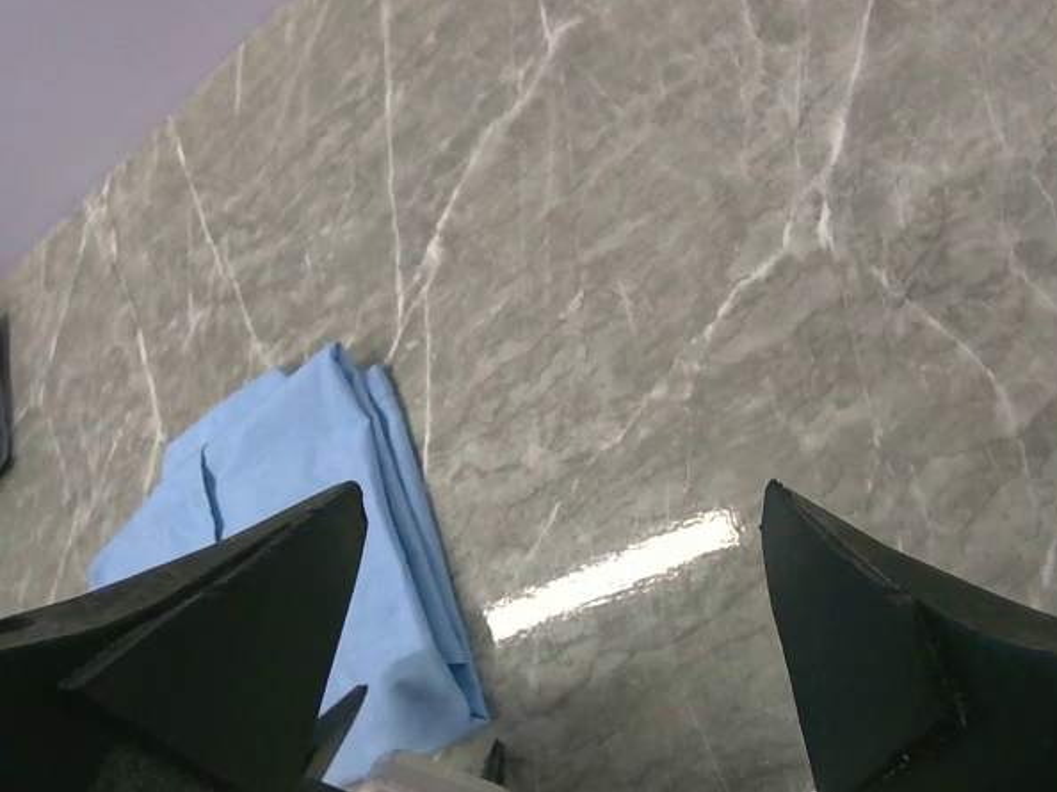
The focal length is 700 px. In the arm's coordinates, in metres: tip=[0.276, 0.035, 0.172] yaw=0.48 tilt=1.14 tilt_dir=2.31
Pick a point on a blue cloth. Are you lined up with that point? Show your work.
Blue cloth: at (287, 438)
Going straight down, the gripper lands at: (768, 529)
Gap right in the image ≈ -0.261 m
Gap up in the image ≈ 0.053 m
Image right, in the arm's axes = (cos(yaw), sin(yaw)) = (cos(0.48), sin(0.48)) = (0.887, 0.462)
Image up, in the arm's axes = (-sin(yaw), cos(yaw)) = (-0.462, 0.887)
Move = gap right * image right + gap up * image up = -0.261 * (0.887, 0.462) + 0.053 * (-0.462, 0.887) = (-0.256, -0.074) m
Target = tip + move = (0.276, 0.035) + (-0.256, -0.074) = (0.020, -0.039) m
Length of the move = sqrt((-0.256)^2 + (-0.074)^2) = 0.266 m
Lined up (within 0.02 m)? 0.266 >= 0.02, so no
